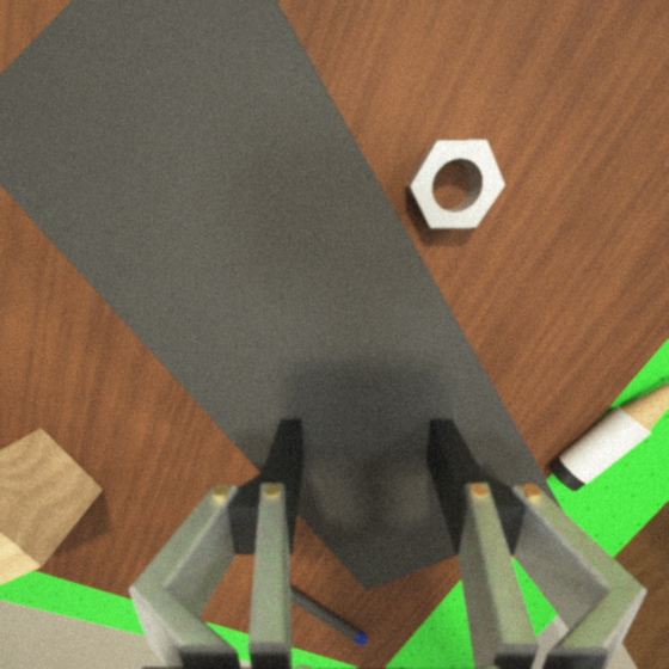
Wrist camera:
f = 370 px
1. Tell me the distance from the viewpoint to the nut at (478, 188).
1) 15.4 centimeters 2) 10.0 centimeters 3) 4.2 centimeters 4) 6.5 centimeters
1) 15.4 centimeters
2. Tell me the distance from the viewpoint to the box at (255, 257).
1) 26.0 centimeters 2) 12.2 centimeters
2) 12.2 centimeters
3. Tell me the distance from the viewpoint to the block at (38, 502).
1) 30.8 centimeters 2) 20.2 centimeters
2) 20.2 centimeters
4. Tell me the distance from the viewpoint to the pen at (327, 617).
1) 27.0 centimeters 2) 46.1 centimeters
1) 27.0 centimeters
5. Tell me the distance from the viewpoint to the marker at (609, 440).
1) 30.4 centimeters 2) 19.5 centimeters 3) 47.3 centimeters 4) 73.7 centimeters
2) 19.5 centimeters
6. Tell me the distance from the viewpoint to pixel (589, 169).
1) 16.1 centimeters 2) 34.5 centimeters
1) 16.1 centimeters
